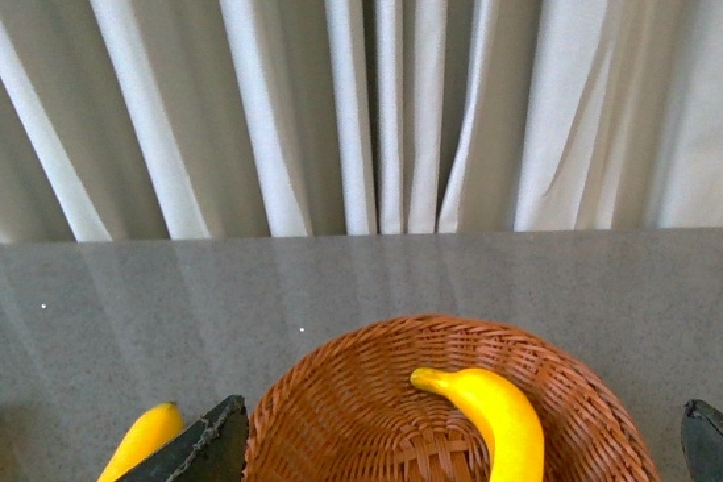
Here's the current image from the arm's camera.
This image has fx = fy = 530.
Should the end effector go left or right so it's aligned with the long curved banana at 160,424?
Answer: left
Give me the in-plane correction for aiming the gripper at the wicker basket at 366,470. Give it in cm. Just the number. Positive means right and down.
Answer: -4.5, +20.5
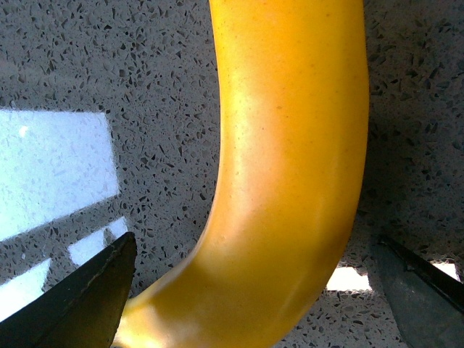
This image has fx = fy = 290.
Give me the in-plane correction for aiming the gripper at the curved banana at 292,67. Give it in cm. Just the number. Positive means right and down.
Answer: +0.5, -5.9
